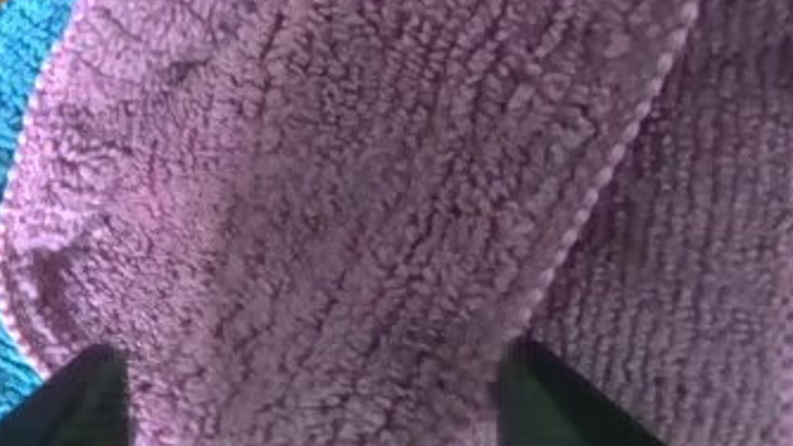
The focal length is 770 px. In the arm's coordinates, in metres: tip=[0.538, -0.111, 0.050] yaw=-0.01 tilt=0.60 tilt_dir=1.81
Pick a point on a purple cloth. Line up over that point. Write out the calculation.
Purple cloth: at (440, 115)
Where the gripper would land: (309, 397)
Gap right in the picture ~ 0.018 m
Gap up in the picture ~ 0.035 m
Picture right, in the arm's axes = (cos(yaw), sin(yaw)) = (cos(-0.01), sin(-0.01)) = (1.000, -0.010)
Picture up, in the arm's axes = (-sin(yaw), cos(yaw)) = (0.010, 1.000)
Move = gap right * picture right + gap up * picture up = 0.018 * (1.000, -0.010) + 0.035 * (0.010, 1.000) = (0.018, 0.035) m
New position = tip + move = (0.538, -0.111) + (0.018, 0.035) = (0.556, -0.076) m
Distance to move = sqrt(0.018**2 + 0.035**2) = 0.039 m
Already lined up (within 0.02 m)? 0.039 >= 0.02, so no
